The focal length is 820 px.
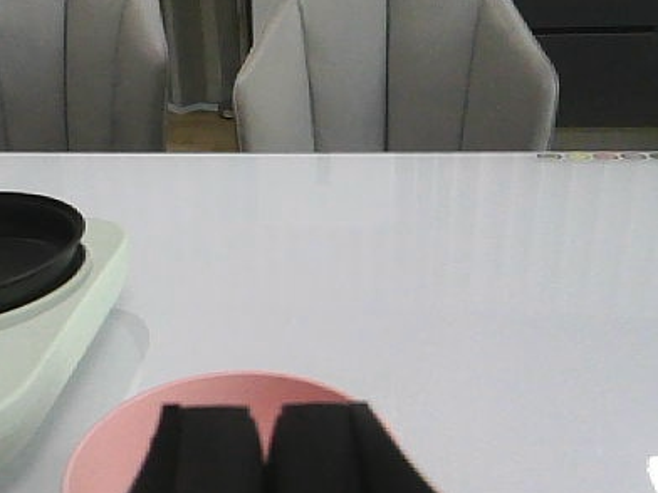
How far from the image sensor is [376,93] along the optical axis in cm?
134.5

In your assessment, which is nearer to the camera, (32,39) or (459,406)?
(459,406)

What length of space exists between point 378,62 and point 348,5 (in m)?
0.102

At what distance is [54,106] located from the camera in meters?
1.632

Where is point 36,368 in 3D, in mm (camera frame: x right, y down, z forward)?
(-141, 59, 390)

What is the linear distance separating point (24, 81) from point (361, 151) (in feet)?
2.393

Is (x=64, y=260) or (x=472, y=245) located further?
(x=472, y=245)

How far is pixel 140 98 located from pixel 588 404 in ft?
3.954

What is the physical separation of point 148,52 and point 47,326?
114.2 centimetres

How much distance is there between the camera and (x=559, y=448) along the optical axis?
438 millimetres

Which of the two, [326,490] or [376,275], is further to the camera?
[376,275]

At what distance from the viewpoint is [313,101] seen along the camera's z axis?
1318 millimetres

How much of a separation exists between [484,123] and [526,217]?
22.75 inches

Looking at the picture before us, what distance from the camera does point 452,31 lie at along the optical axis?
1.303 metres

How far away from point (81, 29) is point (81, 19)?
0.019 meters

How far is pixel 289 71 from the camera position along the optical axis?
1288mm

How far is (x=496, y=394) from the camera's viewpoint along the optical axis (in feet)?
1.586

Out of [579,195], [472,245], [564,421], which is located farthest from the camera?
[579,195]

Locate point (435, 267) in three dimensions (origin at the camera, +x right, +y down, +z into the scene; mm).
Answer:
(81, 16, 642)

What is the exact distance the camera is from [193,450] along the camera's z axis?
10.0cm

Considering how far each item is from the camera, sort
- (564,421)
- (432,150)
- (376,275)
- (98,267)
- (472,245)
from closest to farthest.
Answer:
(564,421) → (98,267) → (376,275) → (472,245) → (432,150)

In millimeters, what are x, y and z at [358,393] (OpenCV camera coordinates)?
(17, 85, 483)

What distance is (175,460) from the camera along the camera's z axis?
3.84 inches
